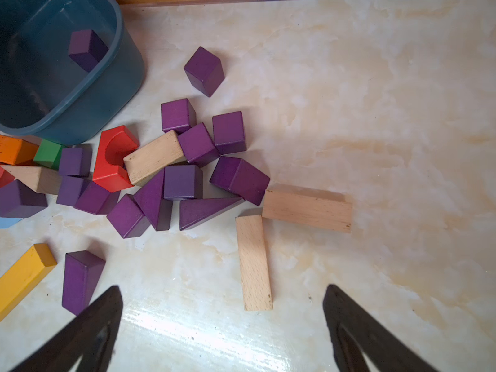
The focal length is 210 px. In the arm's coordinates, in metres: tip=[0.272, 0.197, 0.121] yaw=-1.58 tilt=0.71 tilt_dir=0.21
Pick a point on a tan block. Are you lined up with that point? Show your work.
Tan block: at (253, 262)
Where the gripper would land if lowered vertically: (241, 266)
Gap right in the image ≈ 0.011 m
Gap up in the image ≈ 0.004 m
Image right, in the arm's axes = (cos(yaw), sin(yaw)) = (cos(-1.58), sin(-1.58)) = (-0.009, -1.000)
Image up, in the arm's axes = (-sin(yaw), cos(yaw)) = (1.000, -0.009)
Move = gap right × image right + gap up × image up = 0.011 × (-0.009, -1.000) + 0.004 × (1.000, -0.009) = (0.004, -0.011) m
Goal = tip + move = (0.272, 0.197) + (0.004, -0.011) = (0.276, 0.186) m
Distance to move = √(0.004² + (-0.011)²) = 0.012 m
Lined up (within 0.02 m)? 0.012 < 0.02, so yes
